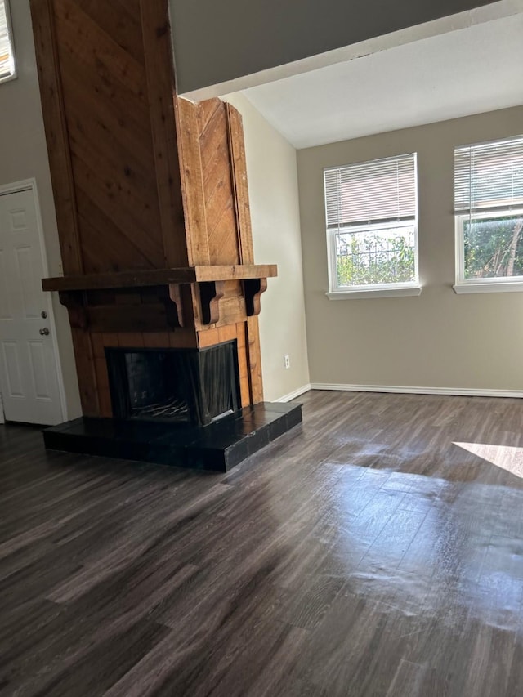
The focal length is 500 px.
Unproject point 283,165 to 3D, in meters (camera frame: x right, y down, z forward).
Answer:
(0.21, -1.69, 4.67)

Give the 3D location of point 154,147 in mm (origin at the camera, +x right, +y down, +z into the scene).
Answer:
(-676, -1274, 3199)

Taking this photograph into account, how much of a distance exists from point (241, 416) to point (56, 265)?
1919 mm

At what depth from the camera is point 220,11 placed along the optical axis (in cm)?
268

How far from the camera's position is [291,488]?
9.05ft

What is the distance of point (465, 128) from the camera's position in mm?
4176

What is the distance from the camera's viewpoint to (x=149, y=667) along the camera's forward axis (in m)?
1.55

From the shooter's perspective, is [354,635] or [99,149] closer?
[354,635]

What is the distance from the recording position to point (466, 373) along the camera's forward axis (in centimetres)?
445

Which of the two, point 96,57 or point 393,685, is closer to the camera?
point 393,685

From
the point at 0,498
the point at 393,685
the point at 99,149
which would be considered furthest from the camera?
the point at 99,149

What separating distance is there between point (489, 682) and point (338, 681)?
16.3 inches

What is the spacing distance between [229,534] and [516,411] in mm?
2697

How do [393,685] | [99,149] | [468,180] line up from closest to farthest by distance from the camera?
1. [393,685]
2. [99,149]
3. [468,180]

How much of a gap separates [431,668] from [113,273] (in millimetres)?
2839

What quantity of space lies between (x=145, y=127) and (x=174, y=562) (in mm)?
2591

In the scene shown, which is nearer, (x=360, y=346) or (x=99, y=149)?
(x=99, y=149)

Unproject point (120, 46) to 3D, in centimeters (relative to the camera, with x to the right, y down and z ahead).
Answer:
(-90, -193, 323)

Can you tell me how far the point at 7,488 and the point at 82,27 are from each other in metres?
3.03

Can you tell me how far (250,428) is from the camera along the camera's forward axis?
3375mm

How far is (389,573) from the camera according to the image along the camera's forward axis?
75.9 inches

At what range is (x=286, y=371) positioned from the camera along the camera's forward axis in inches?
186

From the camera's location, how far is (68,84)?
352cm
